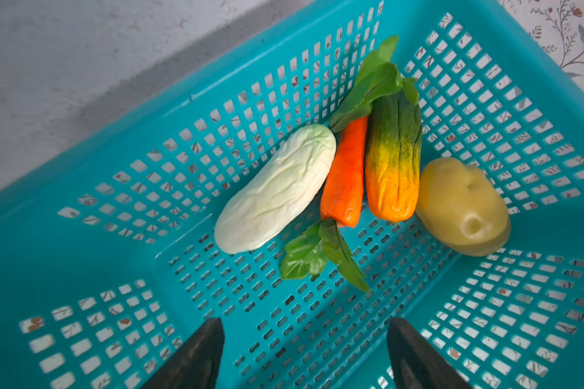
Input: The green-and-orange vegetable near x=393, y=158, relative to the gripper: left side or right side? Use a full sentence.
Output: With the gripper as reference, the green-and-orange vegetable near x=393, y=158 sits to the right.
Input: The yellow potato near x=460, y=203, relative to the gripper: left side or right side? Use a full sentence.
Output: With the gripper as reference, the yellow potato near x=460, y=203 sits to the right.
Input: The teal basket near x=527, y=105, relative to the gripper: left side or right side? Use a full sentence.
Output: With the gripper as reference, the teal basket near x=527, y=105 sits to the right.
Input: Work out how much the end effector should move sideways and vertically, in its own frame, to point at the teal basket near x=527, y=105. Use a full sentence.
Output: The alignment correction needed for the teal basket near x=527, y=105 in the gripper's frame is 0.170 metres right and 0.072 metres up.
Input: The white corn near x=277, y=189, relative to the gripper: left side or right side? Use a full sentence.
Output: With the gripper as reference, the white corn near x=277, y=189 sits to the left.
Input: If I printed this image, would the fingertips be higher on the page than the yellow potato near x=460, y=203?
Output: No.
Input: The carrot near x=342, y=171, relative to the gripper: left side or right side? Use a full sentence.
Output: With the gripper as reference, the carrot near x=342, y=171 sits to the right.
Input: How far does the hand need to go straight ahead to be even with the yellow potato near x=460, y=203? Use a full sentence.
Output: Projected onto the approach axis, the distance from the fingertips to the yellow potato near x=460, y=203 comes to 0.104 metres.
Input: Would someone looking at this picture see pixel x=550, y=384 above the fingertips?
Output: No.
